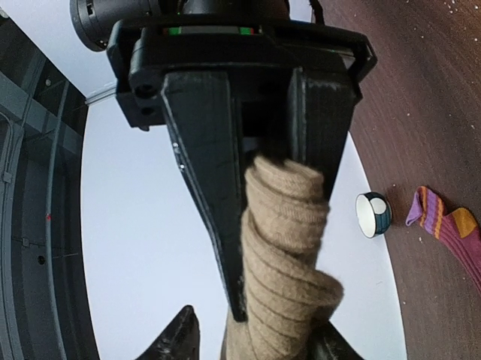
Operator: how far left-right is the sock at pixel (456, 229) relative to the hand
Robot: right 32.7 cm
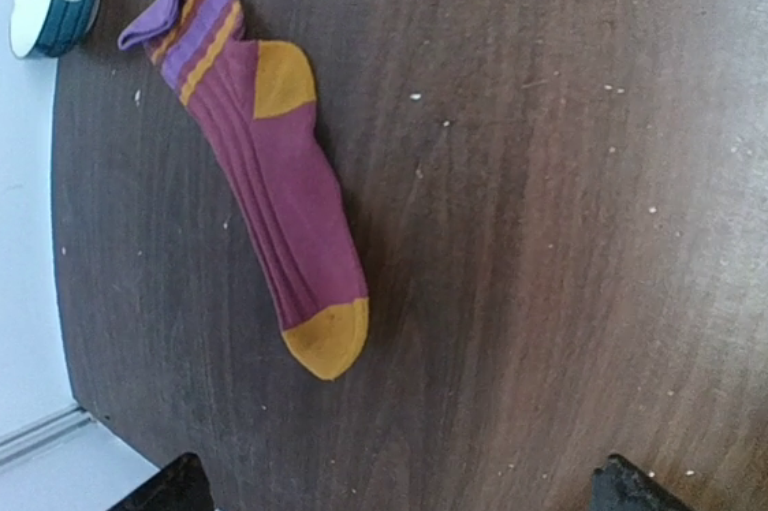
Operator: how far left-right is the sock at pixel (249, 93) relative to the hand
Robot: left 8.9 cm
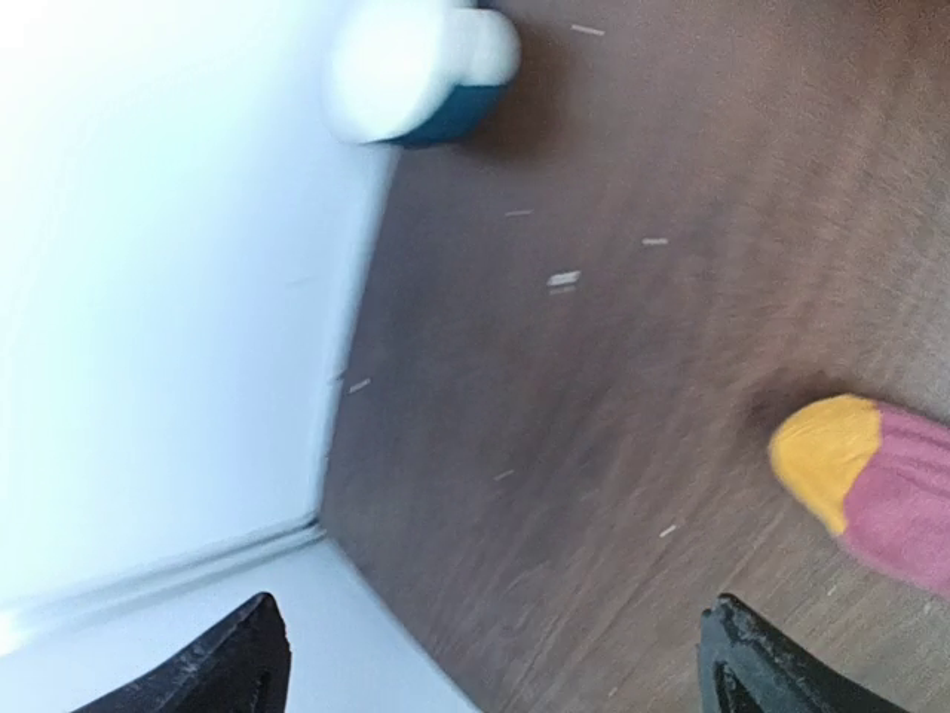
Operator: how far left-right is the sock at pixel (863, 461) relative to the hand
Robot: right 14.8 cm
